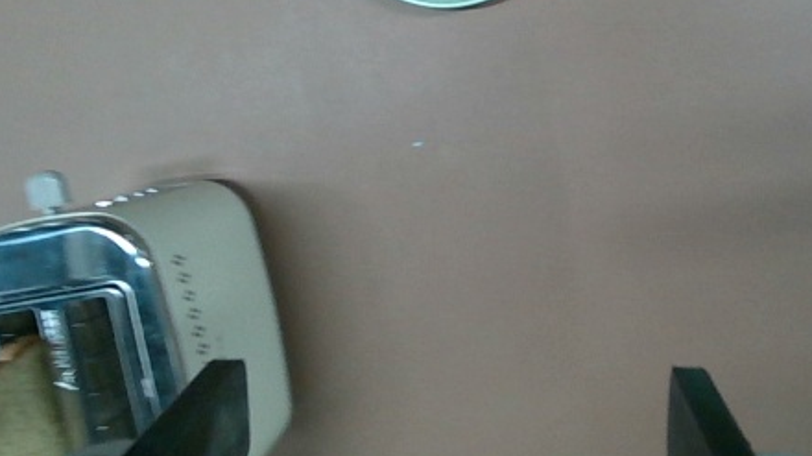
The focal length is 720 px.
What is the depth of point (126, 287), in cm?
47.4
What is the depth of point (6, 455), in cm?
45.2
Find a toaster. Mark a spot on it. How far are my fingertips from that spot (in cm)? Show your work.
Where the fingertips would meet: at (459, 405), depth ≈ 16.4 cm
Toaster: at (139, 285), depth ≈ 47.3 cm
Forward = object depth − fingertip depth = 47.3 − 16.4 = 30.9 cm
Right of the fingertips ≈ -23.2 cm
Down from the fingertips ≈ 3.8 cm
Straight-line distance = √(forward² + right² + down²) = √(30.9² + (-23.2)² + 3.8²) = 38.8 cm
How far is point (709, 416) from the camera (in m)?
0.127
